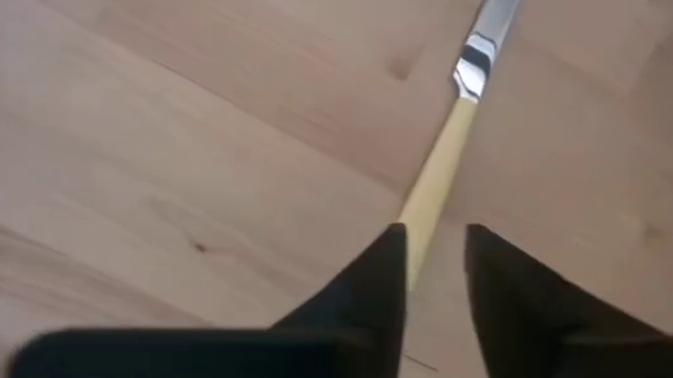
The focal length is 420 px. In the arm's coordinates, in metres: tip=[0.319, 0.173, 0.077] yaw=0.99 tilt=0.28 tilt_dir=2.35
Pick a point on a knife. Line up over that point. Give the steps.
Knife: at (425, 203)
Where the gripper would land: (409, 198)
Gap right in the picture ≈ 0.007 m
Gap up in the picture ≈ -0.002 m
Picture right, in the arm's axes = (cos(yaw), sin(yaw)) = (cos(0.99), sin(0.99)) = (0.549, 0.836)
Picture up, in the arm's axes = (-sin(yaw), cos(yaw)) = (-0.836, 0.549)
Move = gap right × picture right + gap up × picture up = 0.007 × (0.549, 0.836) + (-0.002) × (-0.836, 0.549) = (0.006, 0.005) m
Goal = tip + move = (0.319, 0.173) + (0.006, 0.005) = (0.325, 0.178) m
Length of the move = √(0.006² + 0.005²) = 0.008 m
Lined up before the move (within 0.02 m)? 0.008 < 0.02, so yes
